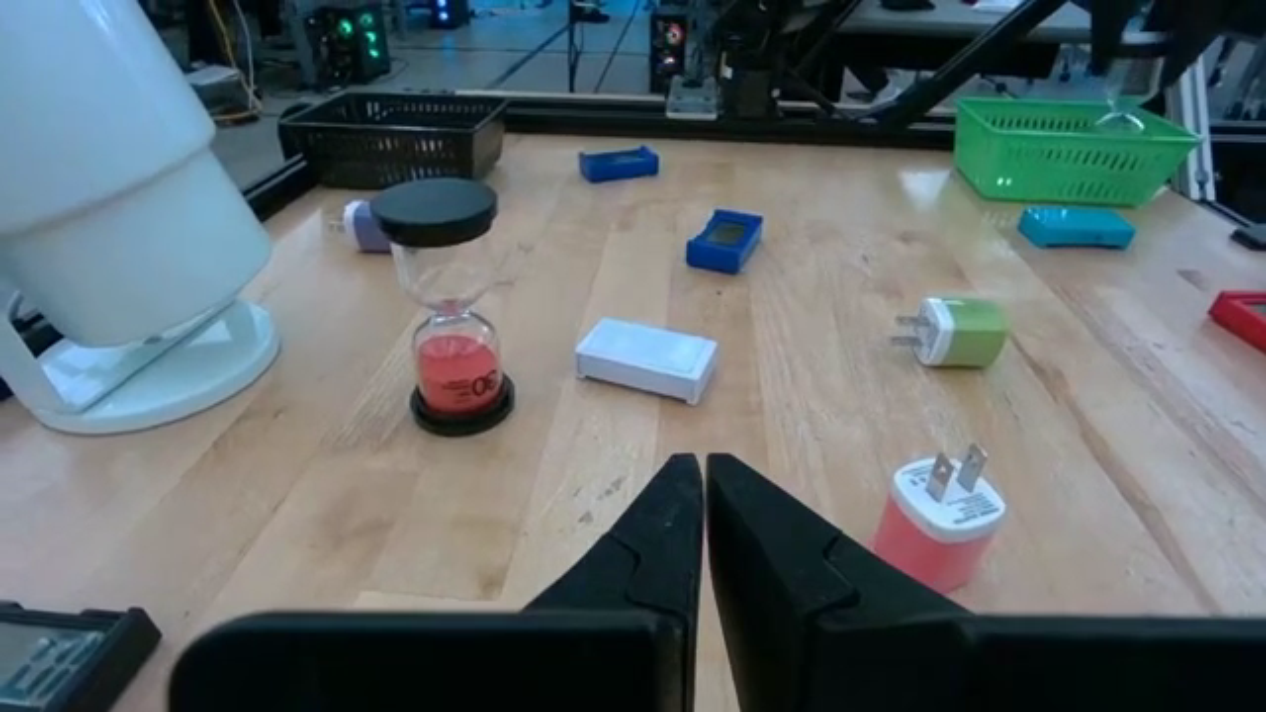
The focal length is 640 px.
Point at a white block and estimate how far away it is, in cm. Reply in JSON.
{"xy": [653, 358], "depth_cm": 29.5}
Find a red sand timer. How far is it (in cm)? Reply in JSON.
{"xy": [438, 210], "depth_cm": 22.8}
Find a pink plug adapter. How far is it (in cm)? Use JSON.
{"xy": [942, 511], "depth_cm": 19.7}
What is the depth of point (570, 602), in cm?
5.9
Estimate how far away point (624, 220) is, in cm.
46.7
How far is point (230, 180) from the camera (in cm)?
28.7
